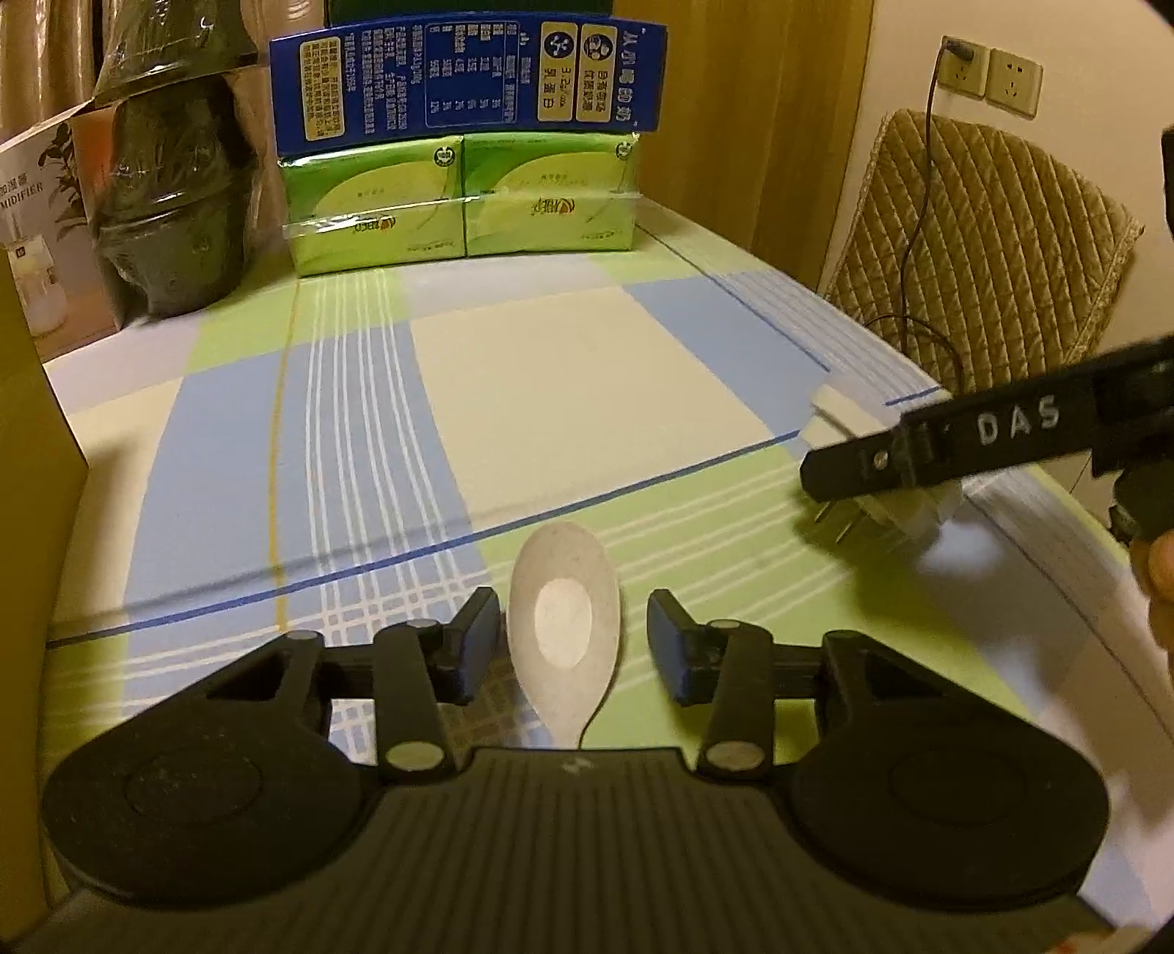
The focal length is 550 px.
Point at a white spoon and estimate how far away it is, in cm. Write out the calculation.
Pixel: (563, 638)
Edge pixels: (507, 635), (619, 635)
Span in pixels = 619 - 507 = 112 px
Actual span ≈ 3.3 cm
Depth = focal length * actual span / span in pixels = 550 * 3.3 / 112 = 16.2 cm
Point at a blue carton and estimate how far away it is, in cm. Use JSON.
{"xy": [469, 80], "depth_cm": 29.9}
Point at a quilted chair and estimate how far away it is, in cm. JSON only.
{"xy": [984, 271], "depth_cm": 54.1}
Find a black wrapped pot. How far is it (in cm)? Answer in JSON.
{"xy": [175, 205], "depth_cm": 26.0}
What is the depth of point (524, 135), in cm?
33.4
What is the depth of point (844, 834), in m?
0.043
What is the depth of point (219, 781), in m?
0.046
